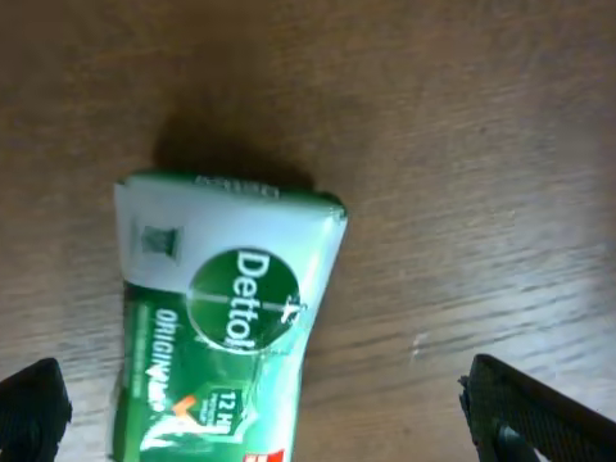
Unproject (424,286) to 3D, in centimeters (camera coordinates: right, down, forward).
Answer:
(3.7, 1.8, 13.8)

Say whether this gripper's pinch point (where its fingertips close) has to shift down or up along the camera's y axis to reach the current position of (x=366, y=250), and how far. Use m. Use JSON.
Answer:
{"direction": "up", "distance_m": 0.028}

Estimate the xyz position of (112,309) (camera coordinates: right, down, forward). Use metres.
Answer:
(-0.064, 0.026, 0.130)

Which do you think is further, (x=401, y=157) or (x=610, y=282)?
(x=610, y=282)

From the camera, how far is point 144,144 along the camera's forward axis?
0.376ft

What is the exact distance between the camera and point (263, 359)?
104mm

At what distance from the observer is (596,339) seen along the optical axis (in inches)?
5.98

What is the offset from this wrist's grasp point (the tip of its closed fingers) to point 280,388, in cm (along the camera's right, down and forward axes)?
(0.3, 0.7, 1.4)

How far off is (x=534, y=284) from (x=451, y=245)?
0.033 m

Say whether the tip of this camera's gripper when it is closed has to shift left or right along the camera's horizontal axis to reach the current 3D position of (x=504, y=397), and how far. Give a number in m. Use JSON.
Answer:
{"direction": "right", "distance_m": 0.048}

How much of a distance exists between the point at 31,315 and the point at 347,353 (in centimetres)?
10.6

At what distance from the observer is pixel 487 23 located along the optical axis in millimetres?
115

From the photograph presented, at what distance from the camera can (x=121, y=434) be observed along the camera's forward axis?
4.39 inches

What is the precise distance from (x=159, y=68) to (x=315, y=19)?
0.043 m

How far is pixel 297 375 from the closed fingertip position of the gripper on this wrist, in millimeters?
18

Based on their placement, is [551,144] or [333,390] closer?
[551,144]

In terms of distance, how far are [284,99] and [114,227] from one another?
0.063 meters

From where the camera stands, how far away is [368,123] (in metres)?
0.120

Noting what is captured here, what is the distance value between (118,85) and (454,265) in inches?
4.48

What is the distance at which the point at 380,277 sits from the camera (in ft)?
0.446

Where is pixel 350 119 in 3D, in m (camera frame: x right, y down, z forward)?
(0.012, -0.031, 0.119)

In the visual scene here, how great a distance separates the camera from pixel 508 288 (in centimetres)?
14.2

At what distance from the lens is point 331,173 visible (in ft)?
0.404

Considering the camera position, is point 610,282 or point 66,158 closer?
point 66,158
